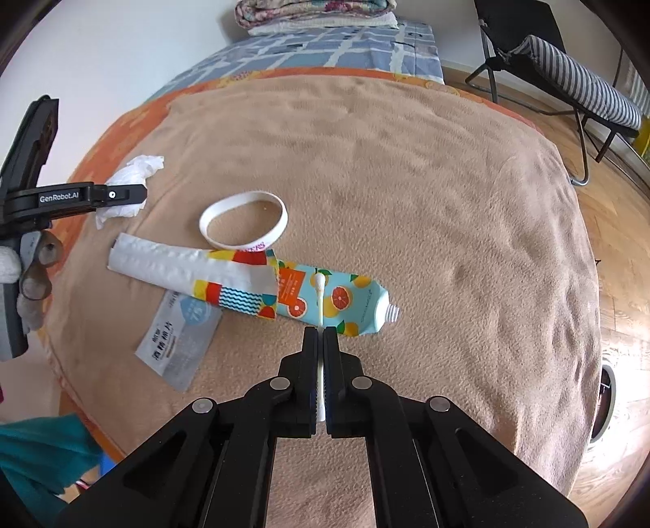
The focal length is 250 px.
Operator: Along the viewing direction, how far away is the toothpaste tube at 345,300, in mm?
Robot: 147 mm
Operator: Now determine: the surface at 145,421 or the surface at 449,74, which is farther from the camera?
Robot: The surface at 449,74
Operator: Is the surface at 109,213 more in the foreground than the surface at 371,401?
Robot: No
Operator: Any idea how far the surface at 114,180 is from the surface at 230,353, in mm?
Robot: 193 mm
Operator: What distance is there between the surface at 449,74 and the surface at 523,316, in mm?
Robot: 1546 mm
